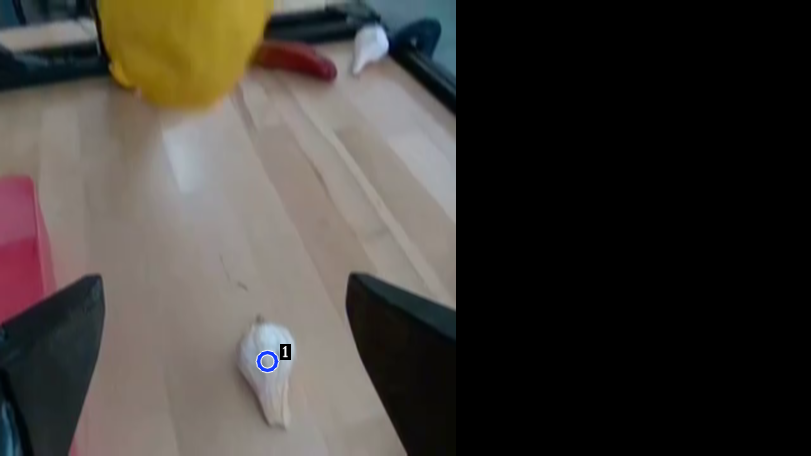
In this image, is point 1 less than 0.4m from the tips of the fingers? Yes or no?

Yes

